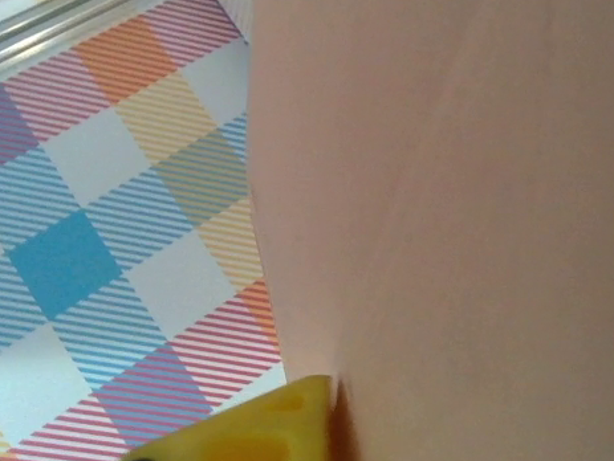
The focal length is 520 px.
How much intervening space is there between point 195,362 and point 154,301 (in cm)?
7.9

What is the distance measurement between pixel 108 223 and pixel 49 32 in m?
0.231

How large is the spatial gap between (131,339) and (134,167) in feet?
0.625

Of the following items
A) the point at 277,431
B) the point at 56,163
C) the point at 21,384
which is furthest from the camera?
the point at 56,163

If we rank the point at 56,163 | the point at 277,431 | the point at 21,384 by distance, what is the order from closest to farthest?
the point at 277,431
the point at 21,384
the point at 56,163

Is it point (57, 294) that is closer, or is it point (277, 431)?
point (277, 431)

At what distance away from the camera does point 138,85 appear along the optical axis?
2.032 feet

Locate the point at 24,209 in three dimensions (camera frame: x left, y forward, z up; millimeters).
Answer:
(306, 582, 23)

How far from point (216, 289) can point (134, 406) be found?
14.3 cm

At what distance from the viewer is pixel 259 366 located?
1.893 ft

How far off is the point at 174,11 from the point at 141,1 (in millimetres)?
40

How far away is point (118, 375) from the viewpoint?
1.843ft

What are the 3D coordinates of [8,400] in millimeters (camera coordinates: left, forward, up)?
(298, 548, -170)

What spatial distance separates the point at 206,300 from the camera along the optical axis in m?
0.584

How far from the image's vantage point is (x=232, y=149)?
61.7 centimetres

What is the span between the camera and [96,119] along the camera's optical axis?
60.7 centimetres

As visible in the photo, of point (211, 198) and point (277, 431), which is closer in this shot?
point (277, 431)

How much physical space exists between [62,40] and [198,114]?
179 mm

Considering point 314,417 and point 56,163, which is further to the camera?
point 56,163

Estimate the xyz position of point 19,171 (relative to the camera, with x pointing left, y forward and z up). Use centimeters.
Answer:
(31.6, 58.9, 6.6)

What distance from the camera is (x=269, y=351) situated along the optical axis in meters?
0.580

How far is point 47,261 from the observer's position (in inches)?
22.64

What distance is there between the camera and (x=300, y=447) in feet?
0.222
